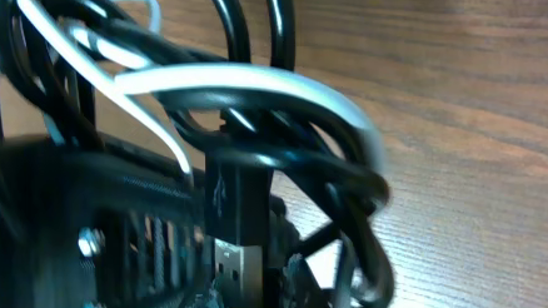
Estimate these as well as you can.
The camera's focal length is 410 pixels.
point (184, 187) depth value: 0.115 m.
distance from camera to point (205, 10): 0.335 m.
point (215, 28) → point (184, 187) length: 0.245 m.
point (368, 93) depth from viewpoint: 0.287 m.
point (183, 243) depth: 0.117 m.
